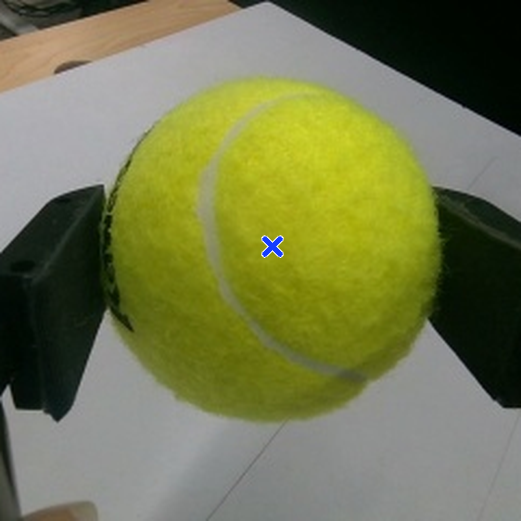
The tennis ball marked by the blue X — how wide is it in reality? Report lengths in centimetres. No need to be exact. 6 cm
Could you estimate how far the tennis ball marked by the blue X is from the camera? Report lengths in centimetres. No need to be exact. 8 cm
